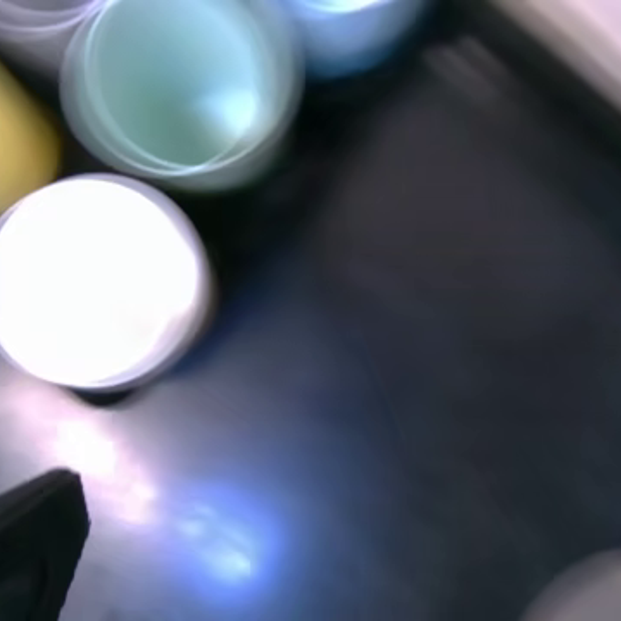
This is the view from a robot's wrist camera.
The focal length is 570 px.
How far does the camera sit from the cup near x=94, y=290?
The cup near x=94, y=290 sits about 20.4 cm away.
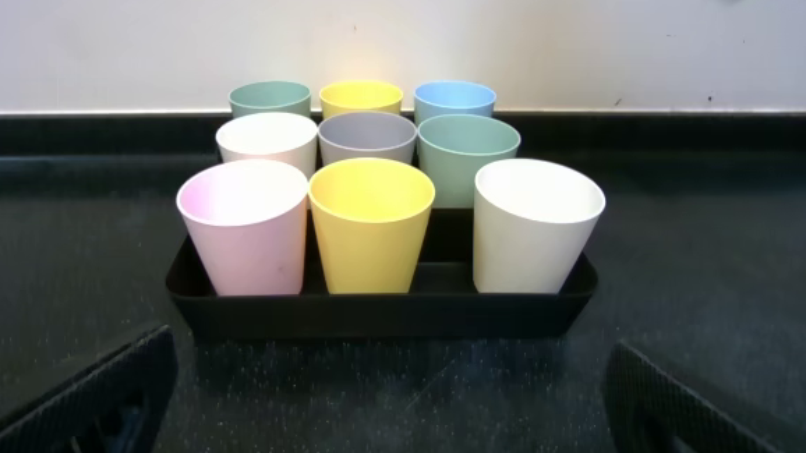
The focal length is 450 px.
How far does the camera sit from the pale pinkish cup?
The pale pinkish cup sits about 29.4 cm away.
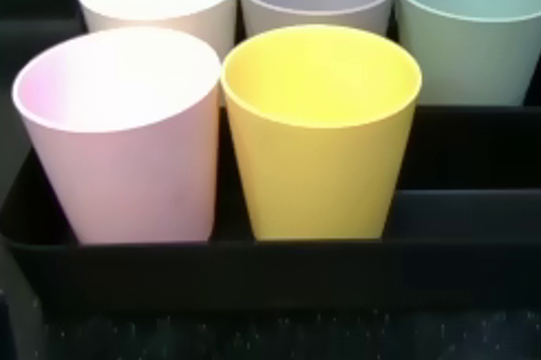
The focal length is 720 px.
How far does the camera sit from the pale pinkish cup?
The pale pinkish cup sits about 29.4 cm away.
